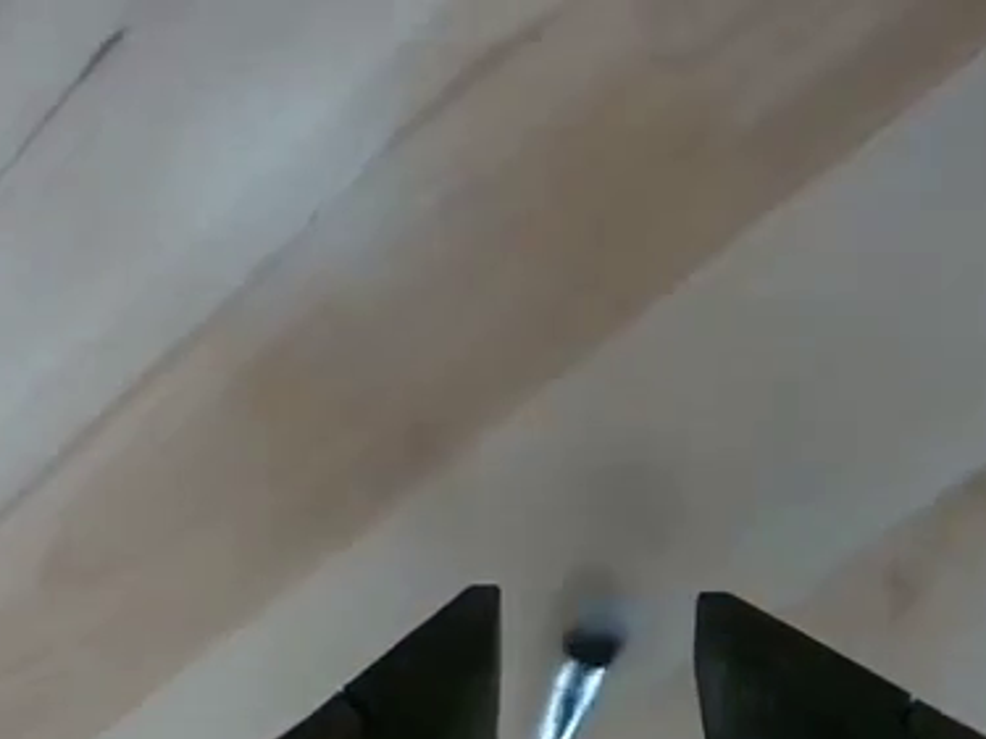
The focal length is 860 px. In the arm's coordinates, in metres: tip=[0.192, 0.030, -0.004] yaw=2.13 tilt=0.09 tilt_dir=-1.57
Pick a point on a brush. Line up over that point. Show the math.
Brush: at (561, 724)
Where the gripper would land: (602, 584)
Offset right in the image ≈ -0.005 m
Offset up in the image ≈ -0.023 m
Image right, in the arm's axes = (cos(yaw), sin(yaw)) = (cos(2.13), sin(2.13)) = (-0.531, 0.848)
Image up, in the arm's axes = (-sin(yaw), cos(yaw)) = (-0.848, -0.531)
Move = offset right × image right + offset up × image up = -0.005 × (-0.531, 0.848) + (-0.023) × (-0.848, -0.531) = (0.022, 0.008) m
Goal = tip + move = (0.192, 0.030) + (0.022, 0.008) = (0.214, 0.038) m
Distance to move = √(0.022² + 0.008²) = 0.023 m
Lined up before moving (within 0.02 m)? 0.023 ≥ 0.02, so no
